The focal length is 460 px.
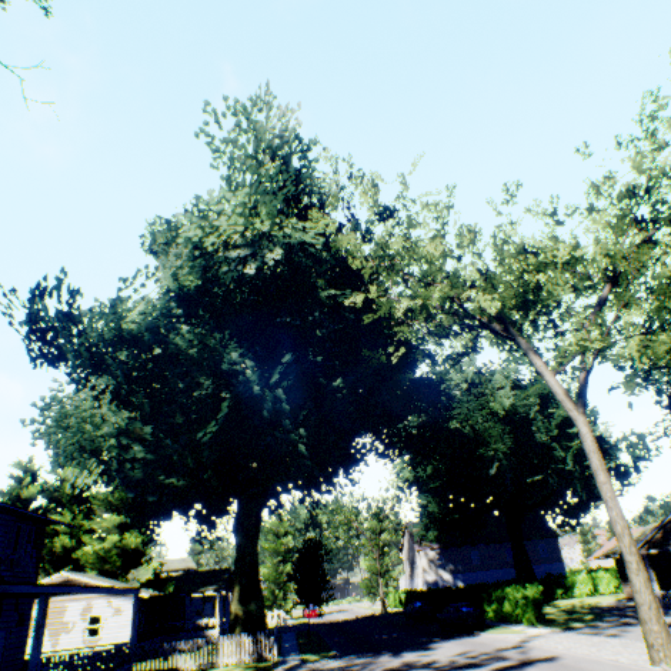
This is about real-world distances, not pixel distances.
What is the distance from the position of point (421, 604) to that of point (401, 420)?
53.2ft

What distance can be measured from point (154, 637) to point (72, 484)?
72.7ft

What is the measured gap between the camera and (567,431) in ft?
152

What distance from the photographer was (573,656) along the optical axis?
16823mm

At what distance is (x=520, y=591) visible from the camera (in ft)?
94.8

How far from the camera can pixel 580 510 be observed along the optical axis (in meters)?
48.7

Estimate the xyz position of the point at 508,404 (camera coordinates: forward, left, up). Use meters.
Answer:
(44.18, -17.20, -6.99)

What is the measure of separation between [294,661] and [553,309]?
24.8 m

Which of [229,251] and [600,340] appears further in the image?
[229,251]

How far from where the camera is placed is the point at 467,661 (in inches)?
719

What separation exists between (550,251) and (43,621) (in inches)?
938

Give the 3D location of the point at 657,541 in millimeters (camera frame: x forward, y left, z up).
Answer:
(26466, -19893, -12775)

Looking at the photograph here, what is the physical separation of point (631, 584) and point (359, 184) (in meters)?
19.4

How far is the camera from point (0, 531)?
20.2m

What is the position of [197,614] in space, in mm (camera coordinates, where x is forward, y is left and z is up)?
(61416, 19360, -39418)

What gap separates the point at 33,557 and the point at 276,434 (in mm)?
14278

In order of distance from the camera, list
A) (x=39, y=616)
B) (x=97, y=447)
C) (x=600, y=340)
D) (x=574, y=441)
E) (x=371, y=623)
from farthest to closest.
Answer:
(x=574, y=441) → (x=371, y=623) → (x=97, y=447) → (x=600, y=340) → (x=39, y=616)

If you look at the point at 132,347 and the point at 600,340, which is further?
the point at 132,347

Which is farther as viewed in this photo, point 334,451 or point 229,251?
point 334,451

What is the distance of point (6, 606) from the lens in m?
20.1

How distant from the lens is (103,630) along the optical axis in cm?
3240

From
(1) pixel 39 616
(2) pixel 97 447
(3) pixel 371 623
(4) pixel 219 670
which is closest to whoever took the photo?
(1) pixel 39 616

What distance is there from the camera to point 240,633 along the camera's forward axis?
2668 cm
